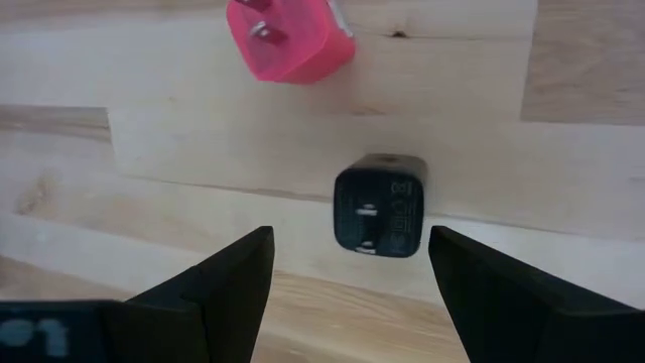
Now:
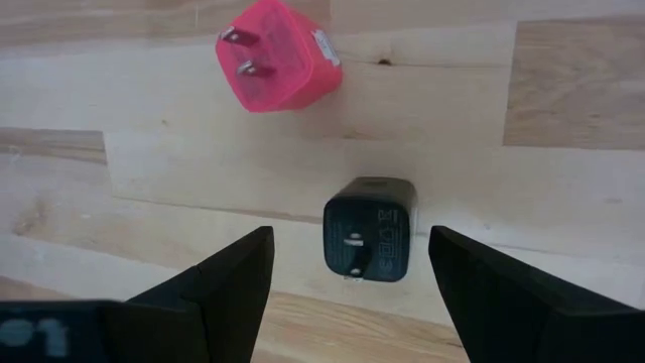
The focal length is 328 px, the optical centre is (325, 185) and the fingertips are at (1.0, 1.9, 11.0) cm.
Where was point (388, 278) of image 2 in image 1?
[400, 253]
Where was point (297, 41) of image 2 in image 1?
[311, 6]
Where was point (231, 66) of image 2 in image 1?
[242, 30]
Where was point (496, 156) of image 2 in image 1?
[512, 133]
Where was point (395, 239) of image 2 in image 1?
[408, 213]
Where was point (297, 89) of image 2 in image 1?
[311, 56]
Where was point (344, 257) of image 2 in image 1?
[354, 230]
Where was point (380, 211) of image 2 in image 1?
[393, 183]
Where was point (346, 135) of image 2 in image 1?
[357, 111]
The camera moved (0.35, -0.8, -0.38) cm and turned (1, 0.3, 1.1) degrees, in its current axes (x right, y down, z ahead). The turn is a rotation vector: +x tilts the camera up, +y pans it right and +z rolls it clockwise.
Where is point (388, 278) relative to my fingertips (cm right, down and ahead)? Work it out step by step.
Match in image 1: (400, 253)
Lens distortion: small
With the camera's turn undone = (400, 253) rotated by (-1, -0.3, -1.1) degrees = (400, 257)
Parallax in y = 257 − 278 = -21 px
Pixels from centre = 257 − 185 = 72 px
Depth = (focal length × move down − pixels from centre × move ahead) / parallax = (328 × (-0.8) − 72 × (-0.38)) / (-21) = (-262.4 − (-27.36)) / (-21) = -235.04 / (-21) = 11.2 cm
Right of the camera = (x − centre x) × depth / focal length = (388 − 325) × 11.2 / 328 = 2.2 cm
Down from the camera = (y − centre y) × depth / focal length = (278 − 185) × 11.2 / 328 = 3.2 cm
Offset = (right, down, depth) − fingertips = (2.2, 3.2, 11.2) − (1.0, 1.9, 11.0) = (1.2, 1.3, 0.2) cm
Between the fingers? maybe
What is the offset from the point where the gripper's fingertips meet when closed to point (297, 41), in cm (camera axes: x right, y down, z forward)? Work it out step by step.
Match in image 1: (311, 6)
Lens distortion: small
With the camera's turn undone = (311, 6) rotated by (-1, -0.3, -1.1) degrees = (306, 14)
Parallax in y = 14 − 41 = -27 px
Pixels from centre = 14 − 185 = -171 px
Depth = (focal length × move down − pixels from centre × move ahead) / parallax = (328 × (-0.8) − (-171) × (-0.38)) / (-27) = (-262.4 − 64.98) / (-27) = -327.38 / (-27) = 12.1 cm
Right of the camera = (x − centre x) × depth / focal length = (297 − 325) × 12.1 / 328 = -1.0 cm
Down from the camera = (y − centre y) × depth / focal length = (41 − 185) × 12.1 / 328 = -5.3 cm
Offset = (right, down, depth) − fingertips = (-1.0, -5.3, 12.1) − (1.0, 1.9, 11.0) = (-2.0, -7.2, 1.1) cm
Between the fingers? no
